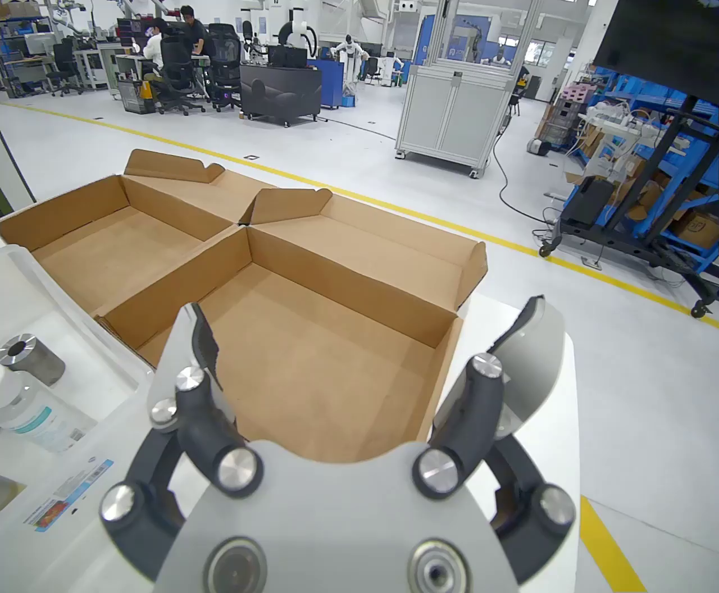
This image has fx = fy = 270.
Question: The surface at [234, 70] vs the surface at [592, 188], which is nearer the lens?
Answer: surface at [592, 188]

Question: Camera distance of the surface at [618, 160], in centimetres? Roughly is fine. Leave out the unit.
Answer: 152

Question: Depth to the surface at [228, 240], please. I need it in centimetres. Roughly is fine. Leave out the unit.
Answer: 38

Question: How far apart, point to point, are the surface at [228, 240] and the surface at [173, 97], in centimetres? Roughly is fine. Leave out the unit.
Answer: 462

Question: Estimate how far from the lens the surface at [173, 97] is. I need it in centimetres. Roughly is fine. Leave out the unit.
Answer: 355

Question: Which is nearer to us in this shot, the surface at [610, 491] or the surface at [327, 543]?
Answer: surface at [327, 543]

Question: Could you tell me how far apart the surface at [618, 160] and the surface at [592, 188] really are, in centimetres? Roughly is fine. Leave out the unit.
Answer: 22

